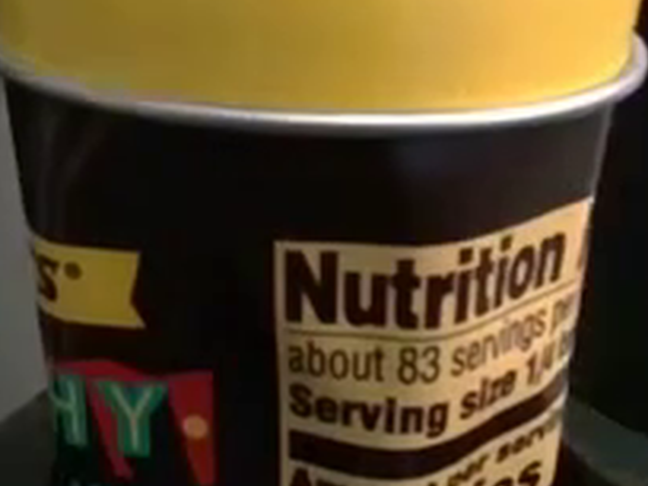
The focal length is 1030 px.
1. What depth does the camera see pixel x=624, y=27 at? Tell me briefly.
Depth: 7.1 cm.
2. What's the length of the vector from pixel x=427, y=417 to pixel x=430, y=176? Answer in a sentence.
My estimate is 1.8 cm.
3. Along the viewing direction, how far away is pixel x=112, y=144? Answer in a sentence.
That's 6.6 cm.
